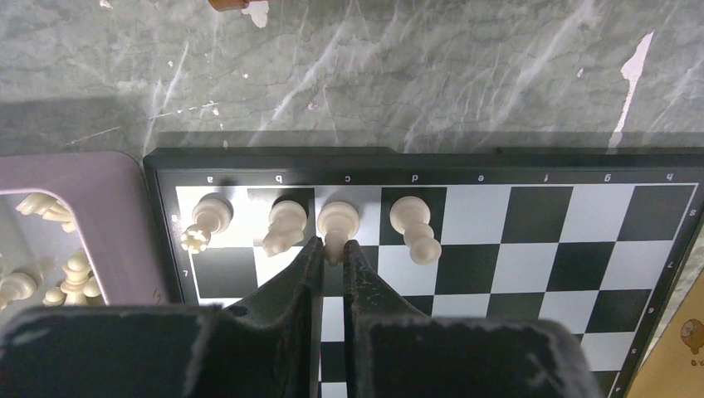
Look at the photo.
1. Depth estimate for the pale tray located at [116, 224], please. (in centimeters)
15.6 centimeters.
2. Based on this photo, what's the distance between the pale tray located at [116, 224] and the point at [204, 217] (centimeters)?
3.7 centimeters.
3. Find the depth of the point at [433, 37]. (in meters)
0.161 meters.
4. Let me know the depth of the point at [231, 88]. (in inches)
6.5 inches.
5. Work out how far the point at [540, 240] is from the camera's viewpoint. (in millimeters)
185 millimeters.
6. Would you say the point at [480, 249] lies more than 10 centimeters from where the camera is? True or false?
True.
